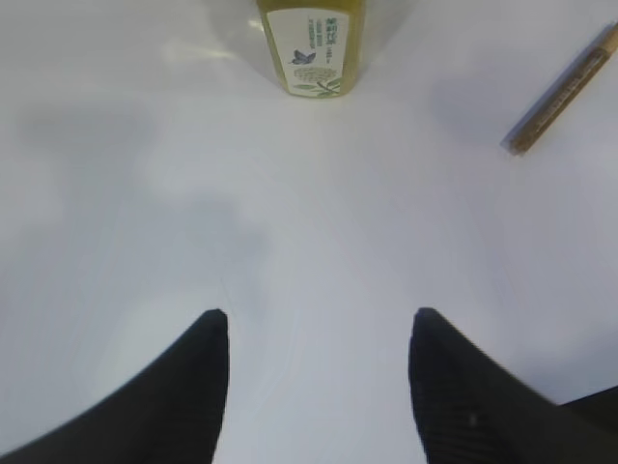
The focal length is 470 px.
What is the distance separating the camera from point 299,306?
1.146 feet

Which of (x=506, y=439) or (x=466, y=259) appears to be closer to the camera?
(x=506, y=439)

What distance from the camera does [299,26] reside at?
0.839ft

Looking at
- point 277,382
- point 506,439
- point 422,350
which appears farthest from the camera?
point 277,382

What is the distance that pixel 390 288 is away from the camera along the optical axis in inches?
13.70

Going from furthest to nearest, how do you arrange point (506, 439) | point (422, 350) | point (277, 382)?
point (277, 382)
point (422, 350)
point (506, 439)

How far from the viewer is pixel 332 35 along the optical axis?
0.27 meters

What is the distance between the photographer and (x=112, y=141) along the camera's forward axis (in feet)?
1.21

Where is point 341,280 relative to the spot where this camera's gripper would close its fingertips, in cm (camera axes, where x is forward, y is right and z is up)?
(23.0, 2.2, -1.6)

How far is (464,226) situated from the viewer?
351 mm

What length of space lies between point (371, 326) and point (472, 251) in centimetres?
9.2

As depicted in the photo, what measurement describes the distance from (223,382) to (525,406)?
6.6cm

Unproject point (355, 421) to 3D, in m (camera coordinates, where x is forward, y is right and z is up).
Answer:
(0.339, 0.033, -0.146)

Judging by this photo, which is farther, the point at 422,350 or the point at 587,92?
the point at 587,92

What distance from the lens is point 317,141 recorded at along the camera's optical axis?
36.3cm

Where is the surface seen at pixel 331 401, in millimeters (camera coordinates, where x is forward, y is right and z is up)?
(341, 16, -132)

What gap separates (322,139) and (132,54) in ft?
0.54

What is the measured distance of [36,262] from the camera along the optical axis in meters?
0.36

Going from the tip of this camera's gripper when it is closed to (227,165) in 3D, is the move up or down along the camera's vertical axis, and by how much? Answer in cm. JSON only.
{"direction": "up", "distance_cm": 7.0}

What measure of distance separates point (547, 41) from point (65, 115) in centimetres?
37.5

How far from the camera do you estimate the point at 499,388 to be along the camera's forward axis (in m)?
0.08

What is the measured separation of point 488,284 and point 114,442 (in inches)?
12.64

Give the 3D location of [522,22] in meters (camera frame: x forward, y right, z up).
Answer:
(0.366, 0.163, 0.148)

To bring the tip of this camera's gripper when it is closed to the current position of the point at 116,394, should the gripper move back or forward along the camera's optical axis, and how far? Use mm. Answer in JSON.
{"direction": "back", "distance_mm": 41}

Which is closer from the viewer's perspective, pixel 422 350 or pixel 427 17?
pixel 422 350

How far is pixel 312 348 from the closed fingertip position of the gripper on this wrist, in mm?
234

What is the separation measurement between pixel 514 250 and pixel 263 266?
18.4cm
